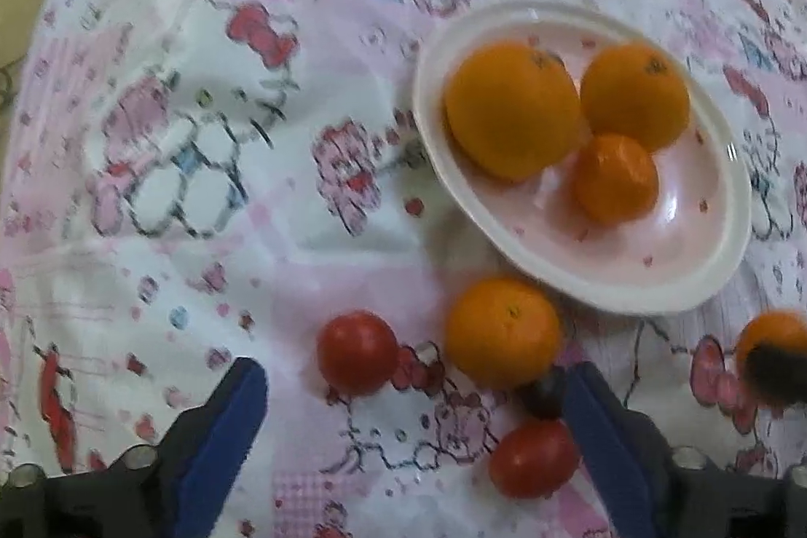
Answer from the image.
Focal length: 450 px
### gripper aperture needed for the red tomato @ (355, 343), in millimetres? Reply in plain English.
To fit around the red tomato @ (355, 343), the fingers should spread 29 millimetres.

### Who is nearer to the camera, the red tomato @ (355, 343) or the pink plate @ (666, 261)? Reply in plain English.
For the red tomato @ (355, 343) versus the pink plate @ (666, 261), closer to the camera is the red tomato.

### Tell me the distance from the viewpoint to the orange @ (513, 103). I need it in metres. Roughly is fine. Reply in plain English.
Relative to the camera, the orange @ (513, 103) sits at a depth of 0.17 metres.

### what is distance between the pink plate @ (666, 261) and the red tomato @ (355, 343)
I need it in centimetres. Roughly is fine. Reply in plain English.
The segment joining the pink plate @ (666, 261) and the red tomato @ (355, 343) has a length of 16 centimetres.

